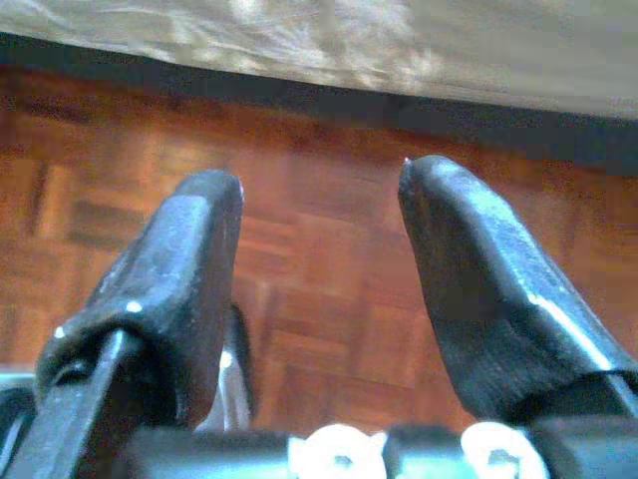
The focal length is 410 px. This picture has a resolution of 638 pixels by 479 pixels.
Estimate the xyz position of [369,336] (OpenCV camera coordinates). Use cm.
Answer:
(9.4, 18.3, 71.2)

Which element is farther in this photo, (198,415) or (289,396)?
(289,396)

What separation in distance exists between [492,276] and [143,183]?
0.721m

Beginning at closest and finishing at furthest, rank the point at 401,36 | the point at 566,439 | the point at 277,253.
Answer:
the point at 566,439, the point at 401,36, the point at 277,253

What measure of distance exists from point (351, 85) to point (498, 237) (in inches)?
18.44

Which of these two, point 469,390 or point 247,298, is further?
point 247,298

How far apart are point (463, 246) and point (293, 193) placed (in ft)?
2.083

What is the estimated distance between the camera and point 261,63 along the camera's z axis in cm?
46.9

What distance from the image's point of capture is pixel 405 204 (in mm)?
97

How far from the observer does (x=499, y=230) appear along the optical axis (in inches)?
2.51

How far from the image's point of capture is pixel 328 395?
717mm

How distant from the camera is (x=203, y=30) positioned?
1.418 feet

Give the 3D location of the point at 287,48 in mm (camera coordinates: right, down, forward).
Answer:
(-33, -209, 444)

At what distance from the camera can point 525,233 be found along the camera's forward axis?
0.211 feet

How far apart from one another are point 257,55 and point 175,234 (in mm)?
447

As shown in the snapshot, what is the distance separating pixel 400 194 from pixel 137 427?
0.244 feet

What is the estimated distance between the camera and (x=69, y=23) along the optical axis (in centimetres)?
43.7

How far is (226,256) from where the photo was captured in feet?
0.256

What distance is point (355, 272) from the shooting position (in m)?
0.705

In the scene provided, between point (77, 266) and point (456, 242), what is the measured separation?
2.505ft

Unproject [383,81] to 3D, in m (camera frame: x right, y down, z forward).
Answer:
(0.081, -0.187, 0.483)

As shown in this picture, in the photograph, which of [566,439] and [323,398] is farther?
[323,398]

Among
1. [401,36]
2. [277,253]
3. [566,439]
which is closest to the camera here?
[566,439]
